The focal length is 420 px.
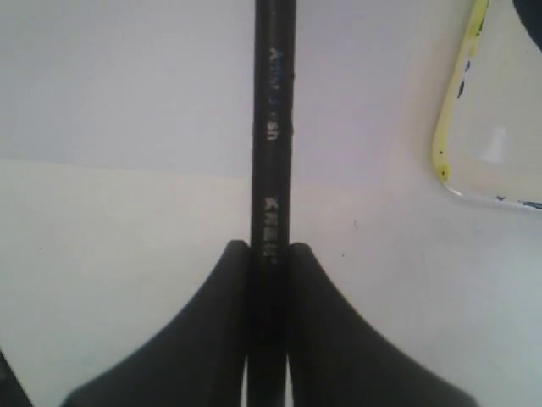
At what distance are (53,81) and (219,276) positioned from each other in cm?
15.3

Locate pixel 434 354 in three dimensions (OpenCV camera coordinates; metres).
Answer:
(0.100, 0.104, 0.258)

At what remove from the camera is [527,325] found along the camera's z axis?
257 mm

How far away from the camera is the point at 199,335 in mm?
76

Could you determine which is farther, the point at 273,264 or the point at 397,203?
the point at 397,203

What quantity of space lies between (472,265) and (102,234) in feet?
0.680

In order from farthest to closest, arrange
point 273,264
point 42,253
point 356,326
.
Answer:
point 42,253
point 273,264
point 356,326

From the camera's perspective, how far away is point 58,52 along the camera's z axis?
0.197 metres

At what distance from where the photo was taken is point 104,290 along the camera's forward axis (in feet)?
0.758

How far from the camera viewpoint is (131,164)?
0.701 ft

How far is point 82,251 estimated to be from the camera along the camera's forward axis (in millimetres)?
224

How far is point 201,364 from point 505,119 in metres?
0.210

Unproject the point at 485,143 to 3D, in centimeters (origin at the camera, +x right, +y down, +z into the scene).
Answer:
(11.3, -2.2, 22.1)

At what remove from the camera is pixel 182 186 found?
0.218 m

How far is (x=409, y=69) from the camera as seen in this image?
8.25 inches

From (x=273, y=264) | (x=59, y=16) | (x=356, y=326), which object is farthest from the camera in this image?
(x=59, y=16)

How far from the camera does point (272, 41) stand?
102 mm

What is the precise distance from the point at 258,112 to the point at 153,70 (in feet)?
0.381

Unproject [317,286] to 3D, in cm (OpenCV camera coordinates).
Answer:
(1.1, 2.3, 9.5)

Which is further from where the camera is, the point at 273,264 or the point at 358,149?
the point at 358,149

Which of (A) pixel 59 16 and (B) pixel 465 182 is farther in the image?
(B) pixel 465 182

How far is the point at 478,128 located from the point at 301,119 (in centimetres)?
9.3
